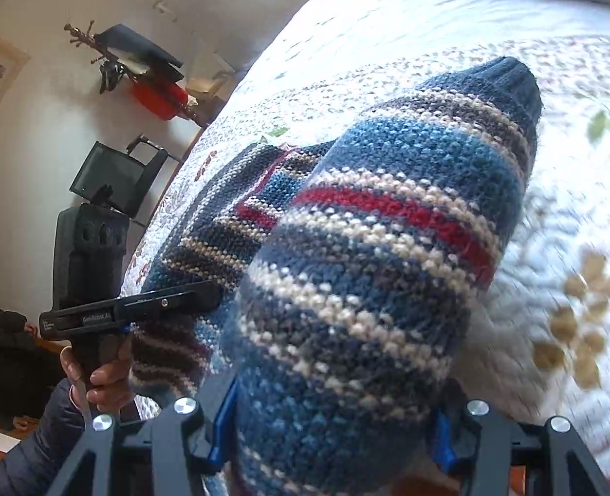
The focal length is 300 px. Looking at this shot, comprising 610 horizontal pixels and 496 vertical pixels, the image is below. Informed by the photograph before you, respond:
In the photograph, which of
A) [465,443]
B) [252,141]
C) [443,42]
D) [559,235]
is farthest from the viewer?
[252,141]

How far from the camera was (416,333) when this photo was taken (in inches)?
2.91

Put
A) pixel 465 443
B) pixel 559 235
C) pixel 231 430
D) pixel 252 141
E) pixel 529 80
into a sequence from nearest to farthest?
pixel 465 443, pixel 231 430, pixel 529 80, pixel 559 235, pixel 252 141

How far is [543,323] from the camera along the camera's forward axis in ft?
0.47

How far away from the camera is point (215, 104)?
2.20 m

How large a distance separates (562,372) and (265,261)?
186 mm

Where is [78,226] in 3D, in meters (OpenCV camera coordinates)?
(-0.175, -0.021, 0.182)

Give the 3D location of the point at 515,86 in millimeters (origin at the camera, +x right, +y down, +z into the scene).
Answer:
(100, -84, 105)

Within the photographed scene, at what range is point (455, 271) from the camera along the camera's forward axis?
0.250ft

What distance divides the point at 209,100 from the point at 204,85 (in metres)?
0.25

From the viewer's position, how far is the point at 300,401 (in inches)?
2.99

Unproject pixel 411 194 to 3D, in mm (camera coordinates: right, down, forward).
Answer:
(33, -18, 90)

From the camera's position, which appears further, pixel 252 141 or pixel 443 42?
pixel 252 141

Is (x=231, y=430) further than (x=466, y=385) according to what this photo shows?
No

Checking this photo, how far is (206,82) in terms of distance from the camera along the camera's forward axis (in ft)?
7.47

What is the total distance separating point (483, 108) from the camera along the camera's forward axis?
3.87 inches

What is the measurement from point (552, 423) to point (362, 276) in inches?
2.92

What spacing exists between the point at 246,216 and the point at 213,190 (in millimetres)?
52

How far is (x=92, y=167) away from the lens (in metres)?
1.80

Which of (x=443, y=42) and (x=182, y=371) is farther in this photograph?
(x=443, y=42)

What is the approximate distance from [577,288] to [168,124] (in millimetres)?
2594

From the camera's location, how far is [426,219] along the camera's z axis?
0.08 m

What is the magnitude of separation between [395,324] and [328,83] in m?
0.64
